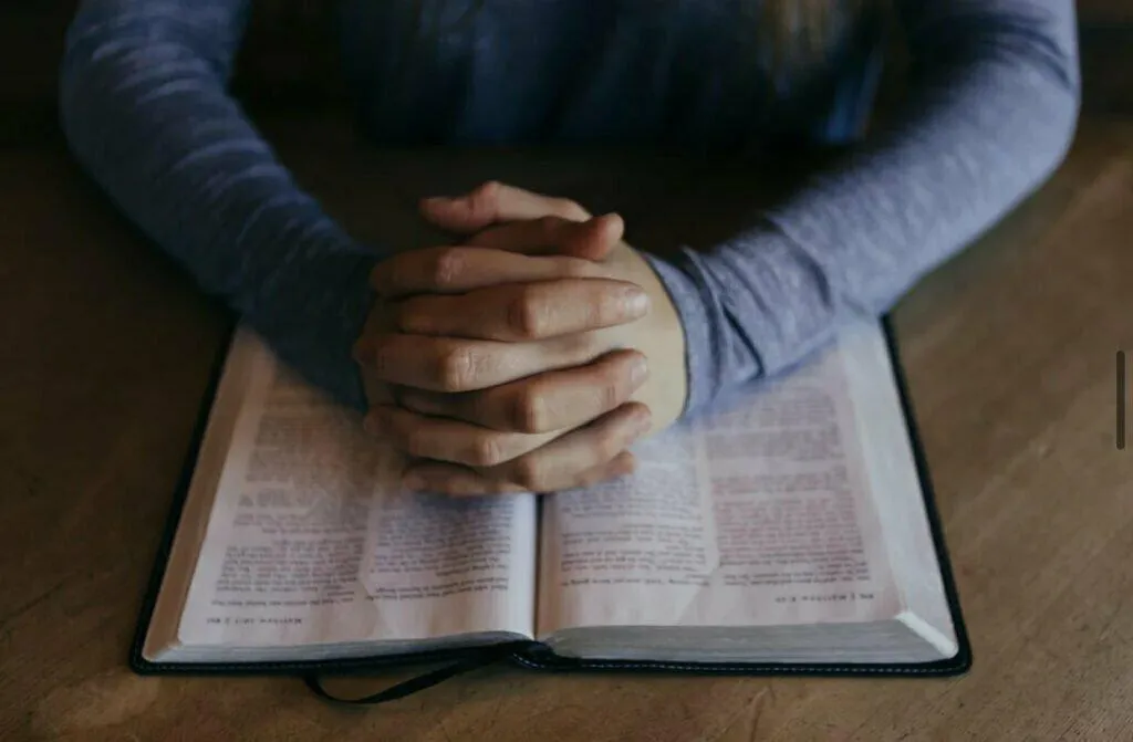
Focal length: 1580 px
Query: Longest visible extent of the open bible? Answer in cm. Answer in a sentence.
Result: I make the open bible about 29.0 cm.
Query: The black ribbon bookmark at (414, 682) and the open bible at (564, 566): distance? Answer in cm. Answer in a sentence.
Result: It's about 6.9 cm.
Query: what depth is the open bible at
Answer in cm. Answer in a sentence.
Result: It's roughly 58.2 cm from the lens.
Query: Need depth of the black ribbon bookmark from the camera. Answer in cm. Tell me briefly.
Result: About 56.4 cm.
